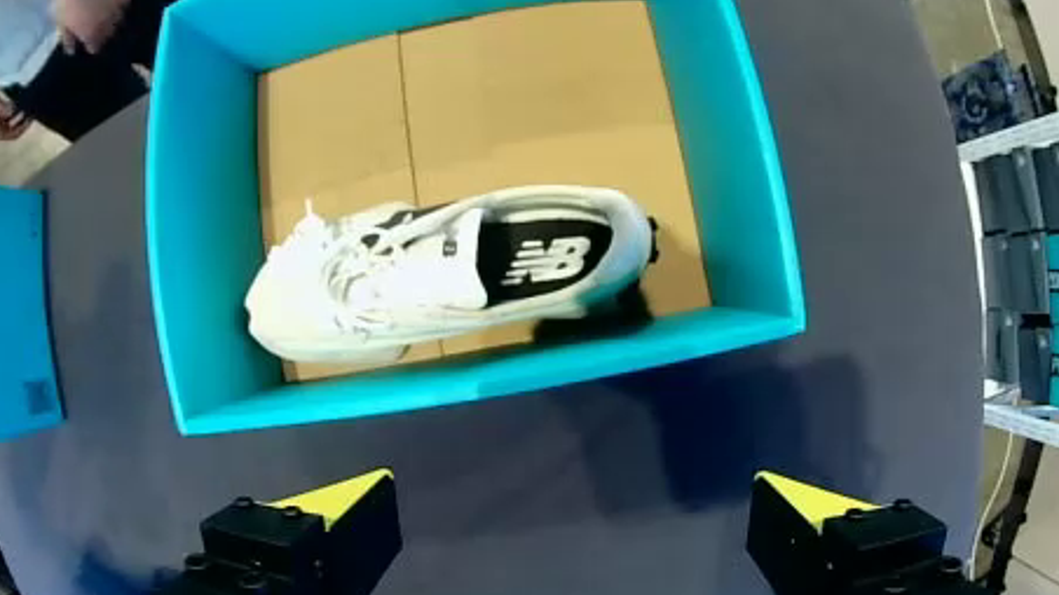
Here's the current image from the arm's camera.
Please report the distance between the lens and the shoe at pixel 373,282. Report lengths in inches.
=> approx. 10.7 inches
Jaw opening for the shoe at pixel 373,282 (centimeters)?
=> approx. 7.1 centimeters
